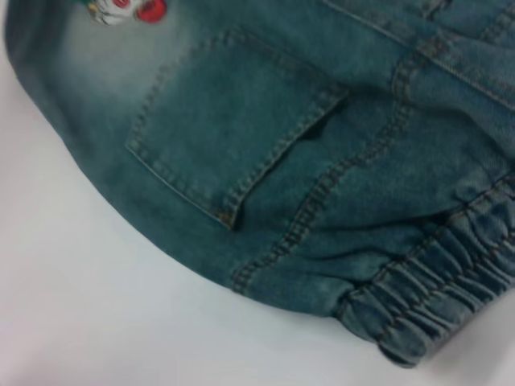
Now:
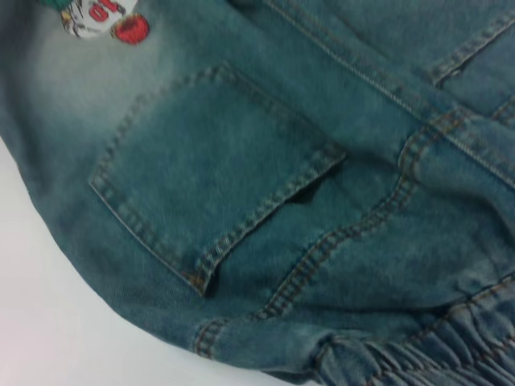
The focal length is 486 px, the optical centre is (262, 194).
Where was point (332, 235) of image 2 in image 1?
[340, 164]
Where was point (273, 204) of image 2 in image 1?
[287, 143]
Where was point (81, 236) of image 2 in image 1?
[124, 191]
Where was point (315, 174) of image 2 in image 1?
[322, 112]
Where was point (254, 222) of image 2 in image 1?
[271, 161]
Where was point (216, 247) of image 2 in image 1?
[240, 186]
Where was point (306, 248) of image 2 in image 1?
[318, 178]
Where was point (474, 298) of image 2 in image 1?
[470, 205]
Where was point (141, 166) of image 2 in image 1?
[169, 126]
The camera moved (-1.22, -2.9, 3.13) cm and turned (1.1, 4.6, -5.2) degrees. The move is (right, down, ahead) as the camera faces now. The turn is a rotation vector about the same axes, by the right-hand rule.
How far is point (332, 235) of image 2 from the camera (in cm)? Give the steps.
Same point in image 1: (340, 164)
Lens distortion: small
Without the rotation = (340, 164) rotated by (-1.1, -4.6, 5.2) degrees = (302, 179)
Parallax in y = 179 - 235 = -56 px
Pixels from centre = 179 - 194 = -15 px
Depth = (focal length × move down - pixels from centre × move ahead) / parallax = (486 × (-2.9) - (-15) × 3.13) / (-56) = (-1409.4 - (-46.95)) / (-56) = -1362.45 / (-56) = 24.3 cm
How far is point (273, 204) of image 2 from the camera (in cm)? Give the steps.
Same point in image 1: (287, 143)
Lens distortion: small
Without the rotation = (287, 143) rotated by (-1.1, -4.6, 5.2) degrees = (252, 153)
Parallax in y = 153 - 204 = -51 px
Pixels from centre = 153 - 194 = -41 px
Depth = (focal length × move down - pixels from centre × move ahead) / parallax = (486 × (-2.9) - (-41) × 3.13) / (-51) = (-1409.4 - (-128.33)) / (-51) = -1281.07 / (-51) = 25.1 cm
